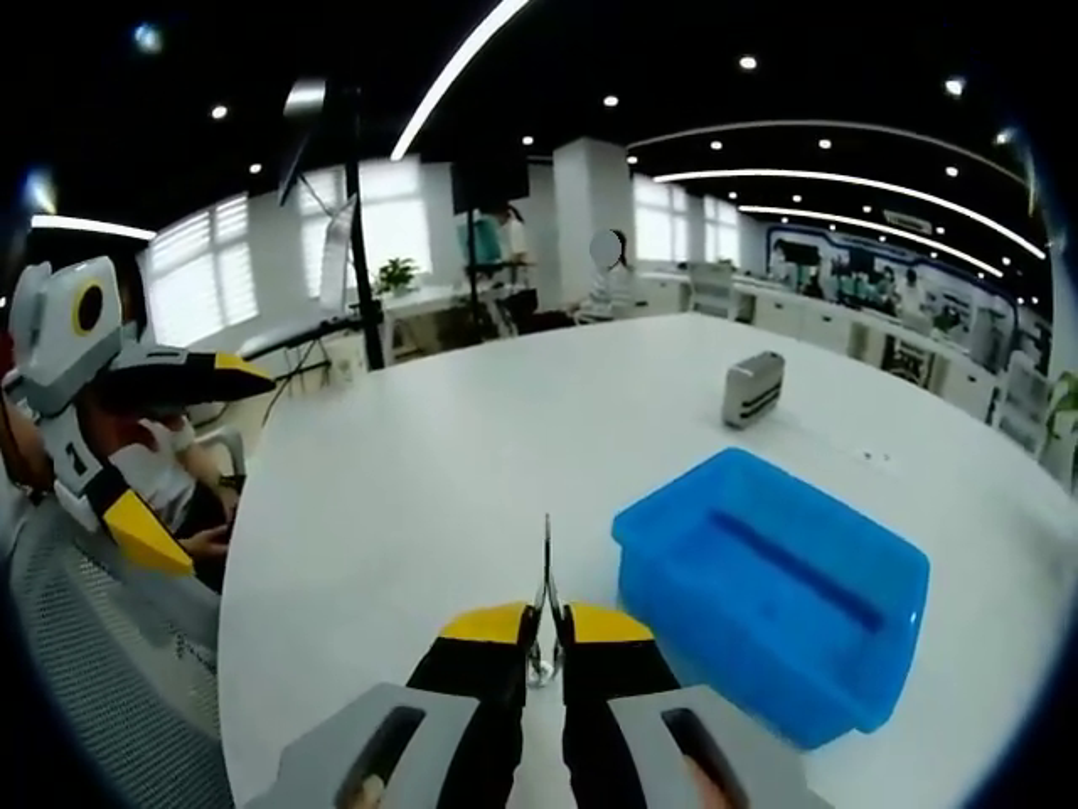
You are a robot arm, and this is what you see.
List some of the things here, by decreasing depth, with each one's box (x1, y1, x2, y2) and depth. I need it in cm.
black monitor: [776, 239, 820, 266], 374.1 cm
white cabinet: [640, 280, 687, 315], 296.7 cm
green potted plant: [377, 258, 418, 295], 263.4 cm
gray mesh chair: [689, 261, 734, 319], 248.8 cm
white cabinet: [753, 295, 803, 339], 204.5 cm
white cabinet: [800, 308, 852, 356], 175.1 cm
black monitor: [451, 153, 529, 214], 150.1 cm
silver toaster: [723, 352, 785, 428], 32.8 cm

